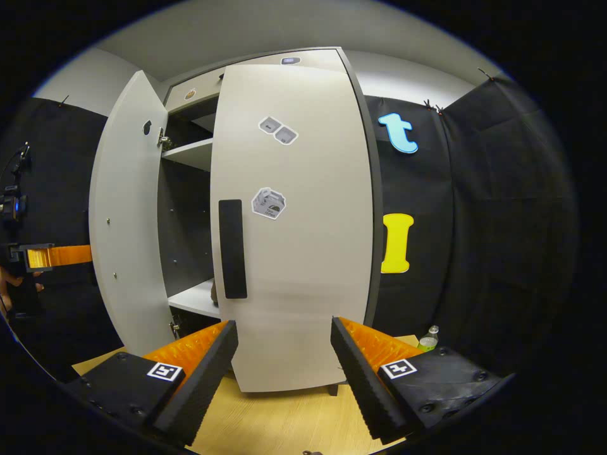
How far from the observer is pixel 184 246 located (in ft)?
1.797

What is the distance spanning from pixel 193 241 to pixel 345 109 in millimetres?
603

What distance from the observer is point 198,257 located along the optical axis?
0.611 metres

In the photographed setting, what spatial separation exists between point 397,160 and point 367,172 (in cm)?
75.2

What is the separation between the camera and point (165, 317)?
15.97 inches

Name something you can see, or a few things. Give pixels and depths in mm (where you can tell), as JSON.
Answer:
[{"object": "shelves", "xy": [191, 153], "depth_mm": 472}, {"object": "small green bottle", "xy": [429, 339], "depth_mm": 446}, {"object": "light wooden floor", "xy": [279, 410]}]

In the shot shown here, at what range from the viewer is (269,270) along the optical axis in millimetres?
318

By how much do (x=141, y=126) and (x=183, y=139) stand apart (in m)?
0.181

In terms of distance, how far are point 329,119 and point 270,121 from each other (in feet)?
0.333

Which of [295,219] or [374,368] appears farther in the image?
[295,219]

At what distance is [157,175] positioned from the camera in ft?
1.391

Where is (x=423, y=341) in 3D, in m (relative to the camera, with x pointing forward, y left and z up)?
(0.452, -0.392, -0.395)

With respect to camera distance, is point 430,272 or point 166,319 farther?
point 430,272

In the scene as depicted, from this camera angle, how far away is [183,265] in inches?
20.90

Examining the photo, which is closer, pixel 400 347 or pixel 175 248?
pixel 400 347

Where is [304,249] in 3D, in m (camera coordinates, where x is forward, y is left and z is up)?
(0.313, -0.002, -0.040)

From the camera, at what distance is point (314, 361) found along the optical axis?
327 mm

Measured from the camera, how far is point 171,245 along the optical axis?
1.600 ft
